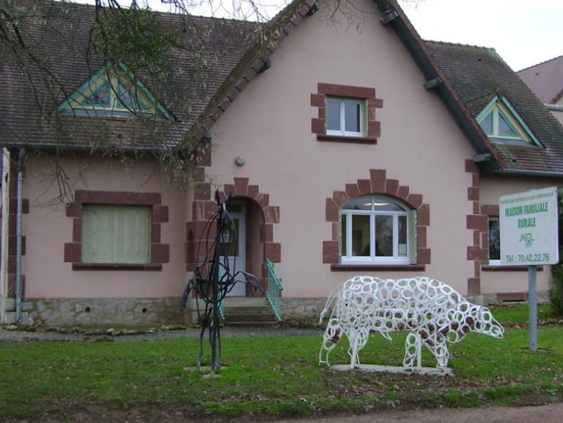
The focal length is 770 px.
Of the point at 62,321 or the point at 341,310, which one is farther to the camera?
the point at 62,321

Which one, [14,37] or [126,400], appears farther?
[14,37]

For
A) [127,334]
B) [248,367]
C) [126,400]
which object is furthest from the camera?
[127,334]

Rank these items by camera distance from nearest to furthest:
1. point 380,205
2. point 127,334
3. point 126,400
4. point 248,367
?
point 126,400 → point 248,367 → point 127,334 → point 380,205

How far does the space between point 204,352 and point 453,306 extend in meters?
3.93

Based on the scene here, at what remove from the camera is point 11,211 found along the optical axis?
1685cm

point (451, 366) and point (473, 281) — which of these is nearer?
point (451, 366)

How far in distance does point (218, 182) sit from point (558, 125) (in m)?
11.7

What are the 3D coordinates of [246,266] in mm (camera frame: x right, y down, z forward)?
(-845, 1324, 18696)

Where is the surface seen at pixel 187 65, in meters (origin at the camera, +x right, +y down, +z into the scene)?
(-1.73, -2.67, 14.20)

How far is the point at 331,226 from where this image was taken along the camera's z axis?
1771cm

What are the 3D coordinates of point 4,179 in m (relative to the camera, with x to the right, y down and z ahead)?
(-6.74, -0.79, 19.01)

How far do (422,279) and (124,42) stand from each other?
16.7 ft

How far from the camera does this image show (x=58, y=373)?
9.73m

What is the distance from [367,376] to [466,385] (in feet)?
4.01

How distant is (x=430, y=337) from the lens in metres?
9.79

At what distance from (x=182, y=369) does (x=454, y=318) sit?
3.51 metres

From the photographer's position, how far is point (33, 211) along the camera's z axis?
674 inches

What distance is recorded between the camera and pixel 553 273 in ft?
61.8

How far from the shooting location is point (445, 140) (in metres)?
18.7

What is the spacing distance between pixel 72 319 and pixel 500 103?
41.2ft

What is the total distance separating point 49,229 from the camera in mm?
17186

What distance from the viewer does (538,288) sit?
2100cm
